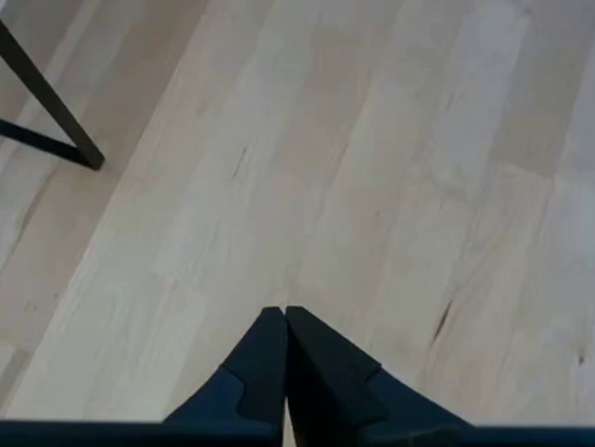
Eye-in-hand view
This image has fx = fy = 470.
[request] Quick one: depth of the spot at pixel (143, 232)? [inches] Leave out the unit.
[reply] 12.3
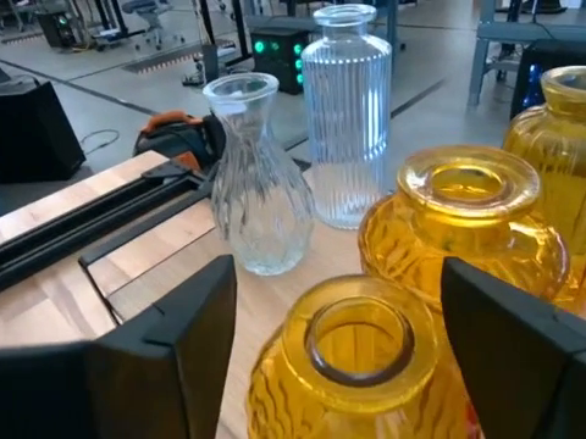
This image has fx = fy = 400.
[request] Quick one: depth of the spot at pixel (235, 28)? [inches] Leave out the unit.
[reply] 152.0
